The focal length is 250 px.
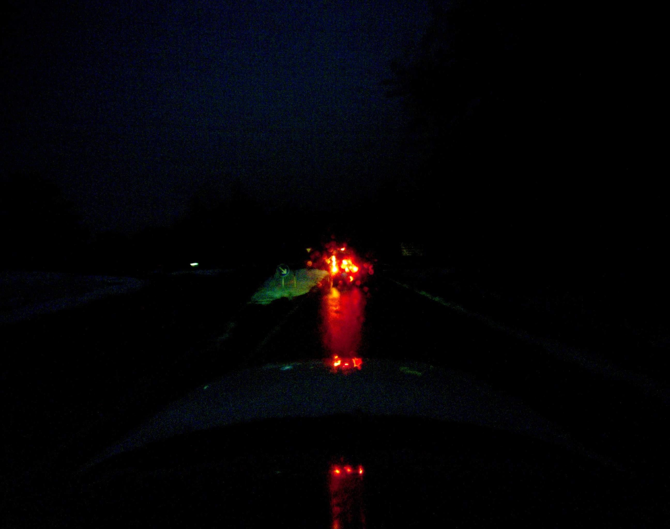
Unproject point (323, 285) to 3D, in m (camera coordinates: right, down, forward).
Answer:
(-1.00, 1.38, 15.69)

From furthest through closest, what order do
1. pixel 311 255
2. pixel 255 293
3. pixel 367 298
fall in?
pixel 311 255 → pixel 255 293 → pixel 367 298

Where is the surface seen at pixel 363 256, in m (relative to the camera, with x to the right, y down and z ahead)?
(6.66, -1.75, 70.16)

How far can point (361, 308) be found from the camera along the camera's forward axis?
8.17m

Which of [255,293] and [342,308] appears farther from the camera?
[255,293]

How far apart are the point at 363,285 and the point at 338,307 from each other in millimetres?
7548

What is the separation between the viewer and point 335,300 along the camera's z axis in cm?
977

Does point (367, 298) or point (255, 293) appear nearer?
point (367, 298)

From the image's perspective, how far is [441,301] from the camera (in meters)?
9.26

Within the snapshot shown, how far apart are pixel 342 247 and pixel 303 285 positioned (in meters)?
15.3

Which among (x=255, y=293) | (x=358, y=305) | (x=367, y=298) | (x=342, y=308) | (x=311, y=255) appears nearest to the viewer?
(x=342, y=308)

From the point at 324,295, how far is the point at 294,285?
2734 mm

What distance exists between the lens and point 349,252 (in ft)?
93.2

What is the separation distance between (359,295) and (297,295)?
2.87 meters

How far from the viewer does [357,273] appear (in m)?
15.9

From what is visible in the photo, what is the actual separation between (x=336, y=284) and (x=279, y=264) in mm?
4939

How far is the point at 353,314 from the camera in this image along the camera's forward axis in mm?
7205

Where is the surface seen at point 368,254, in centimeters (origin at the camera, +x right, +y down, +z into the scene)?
(804, -244, 7046)

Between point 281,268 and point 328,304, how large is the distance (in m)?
4.12

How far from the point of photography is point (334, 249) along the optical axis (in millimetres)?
28366

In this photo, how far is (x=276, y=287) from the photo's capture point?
12.1 meters

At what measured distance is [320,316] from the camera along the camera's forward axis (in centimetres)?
698

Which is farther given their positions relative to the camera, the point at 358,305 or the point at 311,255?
the point at 311,255
